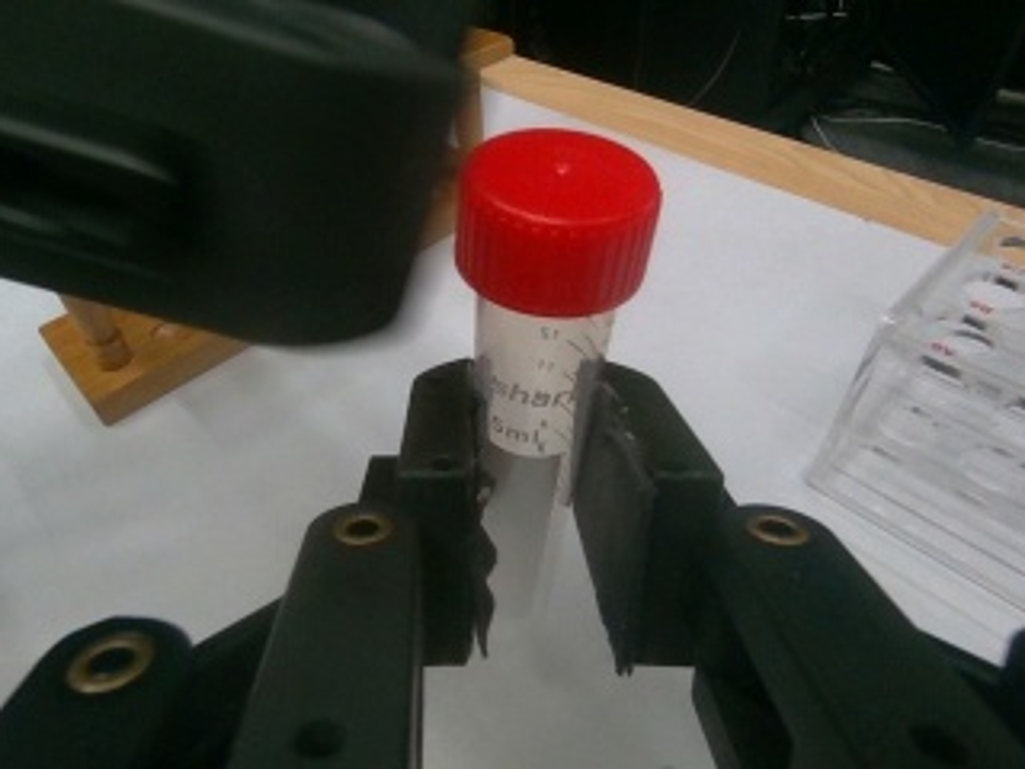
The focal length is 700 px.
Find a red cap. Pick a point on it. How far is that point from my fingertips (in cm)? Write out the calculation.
Where the fingertips would meet: at (515, 423), depth ≈ 11.2 cm
Red cap: at (558, 206), depth ≈ 5.6 cm
Ahead = object depth - fingertip depth = 5.6 - 11.2 = -5.6 cm
Right of the fingertips ≈ -0.1 cm
Down from the fingertips ≈ -2.1 cm
Straight-line distance = sqrt(ahead^2 + right^2 + down^2) = sqrt((-5.6)^2 + (-0.1)^2 + (-2.1)^2) = 6.0 cm
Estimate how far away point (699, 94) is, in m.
1.455
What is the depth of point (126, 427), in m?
0.284
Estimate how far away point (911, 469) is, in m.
0.232
